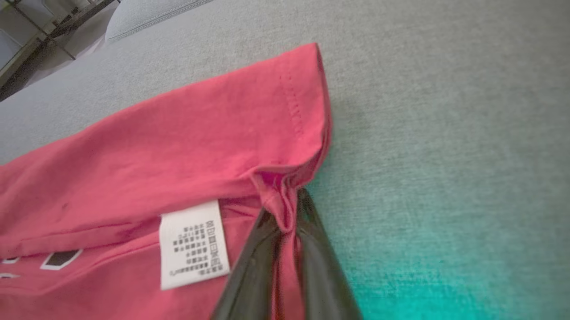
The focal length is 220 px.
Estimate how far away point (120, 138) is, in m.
0.12
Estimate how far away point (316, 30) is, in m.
0.15
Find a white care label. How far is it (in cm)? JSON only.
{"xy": [194, 244], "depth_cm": 9.0}
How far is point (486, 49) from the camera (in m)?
0.10
